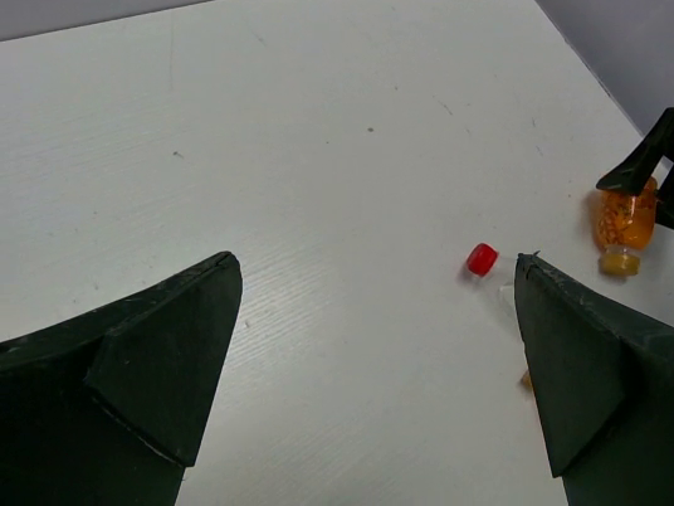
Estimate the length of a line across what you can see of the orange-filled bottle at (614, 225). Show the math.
Actual size ≈ 6.5 cm
Opposite edges: (594, 225), (652, 227)
Apparent size = sqrt((652 - 594)^2 + (227 - 225)^2) = 58 px
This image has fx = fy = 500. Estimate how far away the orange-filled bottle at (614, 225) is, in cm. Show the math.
Depth = focal length * actual size / apparent size = 500 * 6.5 / 58 = 56.0 cm
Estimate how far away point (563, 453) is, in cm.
10.4
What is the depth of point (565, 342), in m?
0.103
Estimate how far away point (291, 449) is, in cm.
40.6
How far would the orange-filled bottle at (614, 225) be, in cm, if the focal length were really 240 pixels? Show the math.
Depth = focal length * actual size / apparent size = 240 * 6.5 / 58 = 26.9 cm
